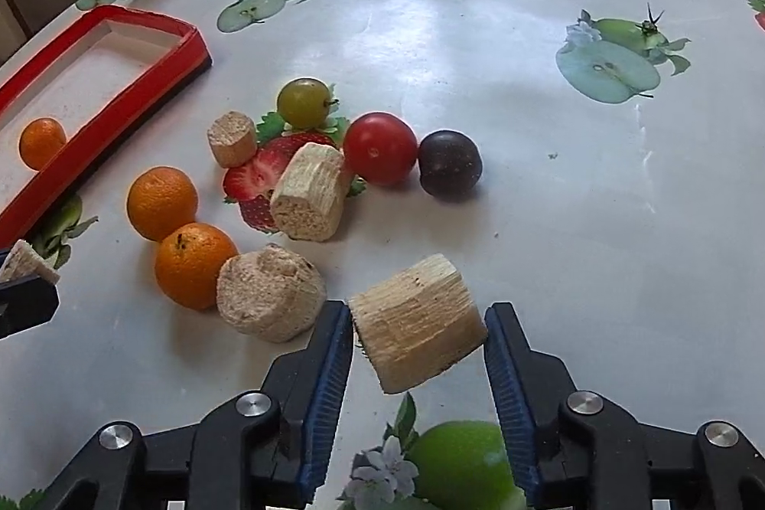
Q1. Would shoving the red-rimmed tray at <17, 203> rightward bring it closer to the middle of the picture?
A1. yes

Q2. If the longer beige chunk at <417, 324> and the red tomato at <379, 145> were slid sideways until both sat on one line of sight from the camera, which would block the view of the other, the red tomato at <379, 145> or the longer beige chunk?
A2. the longer beige chunk

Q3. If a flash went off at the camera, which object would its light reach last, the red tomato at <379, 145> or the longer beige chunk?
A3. the red tomato

